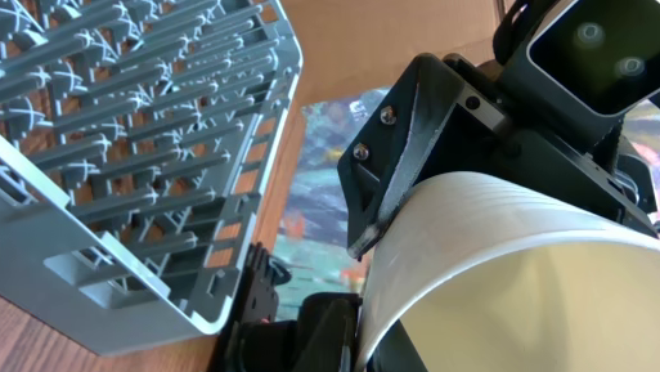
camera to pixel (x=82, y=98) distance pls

Pixel (x=82, y=98) sits about 15.0 inches away.

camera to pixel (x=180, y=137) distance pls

Pixel (x=180, y=137) sits about 19.1 inches away.

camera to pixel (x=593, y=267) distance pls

Pixel (x=593, y=267) sits about 4.0 inches away.

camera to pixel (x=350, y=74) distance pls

Pixel (x=350, y=74) sits about 32.6 inches away.

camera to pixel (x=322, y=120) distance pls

Pixel (x=322, y=120) sits about 35.7 inches away.

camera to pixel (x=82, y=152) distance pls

Pixel (x=82, y=152) sits about 12.8 inches away.

